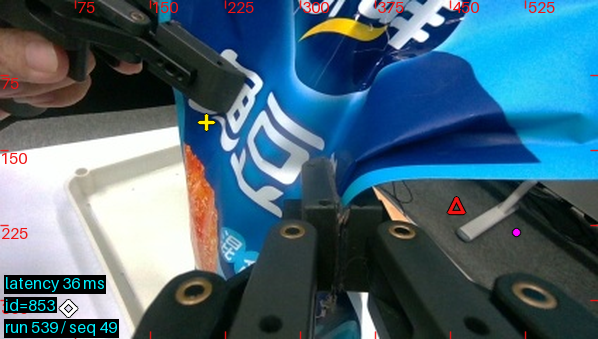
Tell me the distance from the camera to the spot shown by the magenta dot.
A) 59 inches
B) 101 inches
A
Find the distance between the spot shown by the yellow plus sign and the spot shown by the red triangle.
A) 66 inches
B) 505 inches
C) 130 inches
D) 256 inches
A
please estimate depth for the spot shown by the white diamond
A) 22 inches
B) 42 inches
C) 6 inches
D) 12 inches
D
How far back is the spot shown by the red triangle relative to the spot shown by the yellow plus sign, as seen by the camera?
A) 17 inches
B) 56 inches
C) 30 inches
B
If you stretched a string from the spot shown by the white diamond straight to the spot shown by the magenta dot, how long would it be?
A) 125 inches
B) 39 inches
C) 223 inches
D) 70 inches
D
